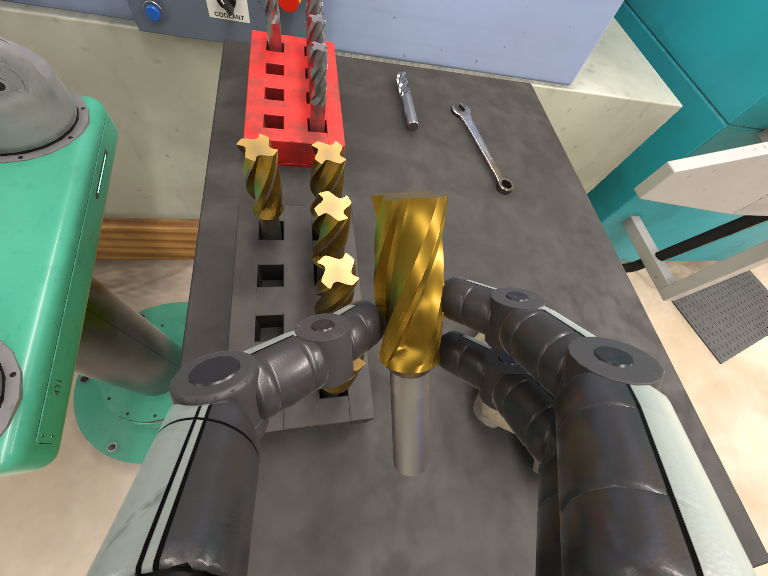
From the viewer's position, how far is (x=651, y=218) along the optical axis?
1467 millimetres

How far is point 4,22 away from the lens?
62.0cm

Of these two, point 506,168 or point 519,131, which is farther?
point 519,131

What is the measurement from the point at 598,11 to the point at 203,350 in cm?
108.3

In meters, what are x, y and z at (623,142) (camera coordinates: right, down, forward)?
(0.826, -0.502, 1.114)

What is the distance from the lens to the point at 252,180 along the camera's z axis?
228 millimetres

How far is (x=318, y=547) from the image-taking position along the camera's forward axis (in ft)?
0.74

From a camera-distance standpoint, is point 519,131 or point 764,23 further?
point 764,23

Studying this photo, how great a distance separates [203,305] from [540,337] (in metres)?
0.28

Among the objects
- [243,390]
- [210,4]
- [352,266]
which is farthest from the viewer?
[210,4]

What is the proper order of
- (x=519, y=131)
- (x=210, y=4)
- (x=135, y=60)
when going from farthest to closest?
(x=135, y=60), (x=210, y=4), (x=519, y=131)

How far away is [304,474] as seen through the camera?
24.2cm

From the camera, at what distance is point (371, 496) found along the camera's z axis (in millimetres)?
245

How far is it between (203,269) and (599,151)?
4.380 feet

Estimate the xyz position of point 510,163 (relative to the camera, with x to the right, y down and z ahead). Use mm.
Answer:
(178, -175, 455)

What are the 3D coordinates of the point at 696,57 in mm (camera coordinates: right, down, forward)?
(1047, -772, 1082)

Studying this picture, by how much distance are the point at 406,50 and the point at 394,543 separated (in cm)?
92.5

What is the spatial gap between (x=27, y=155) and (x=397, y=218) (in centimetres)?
65.6

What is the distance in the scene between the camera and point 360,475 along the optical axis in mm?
249

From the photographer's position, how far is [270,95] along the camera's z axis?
0.38 meters

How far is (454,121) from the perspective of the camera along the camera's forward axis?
1.545ft

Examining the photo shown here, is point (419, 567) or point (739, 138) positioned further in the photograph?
point (739, 138)

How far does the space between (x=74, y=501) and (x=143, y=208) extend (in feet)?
3.01
